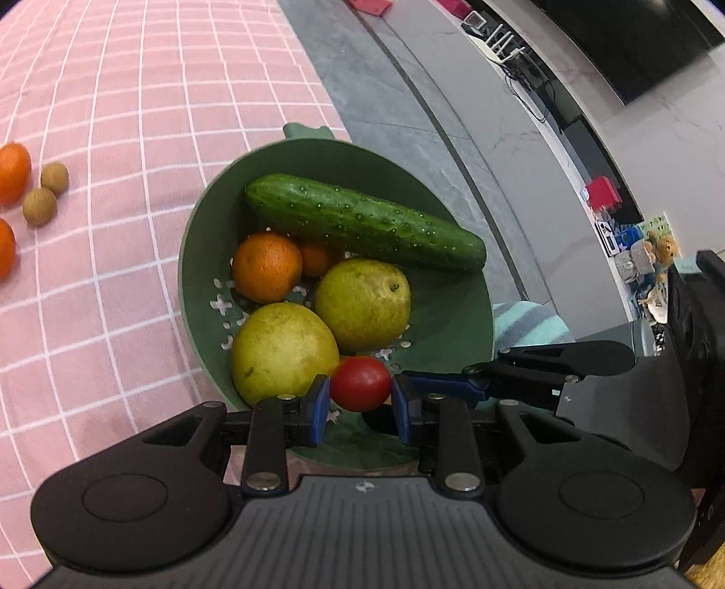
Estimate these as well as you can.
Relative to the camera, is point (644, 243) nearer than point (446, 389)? no
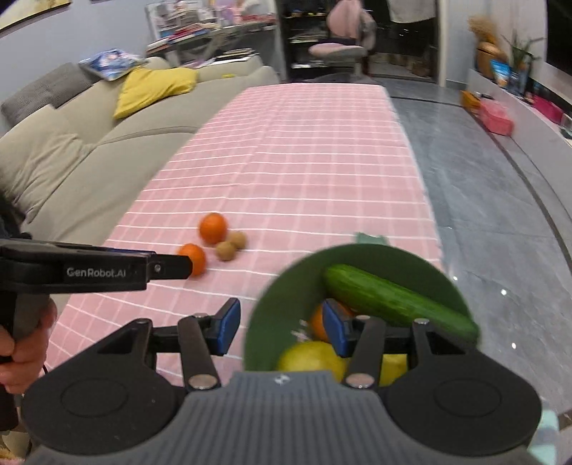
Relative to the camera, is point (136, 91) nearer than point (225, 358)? no
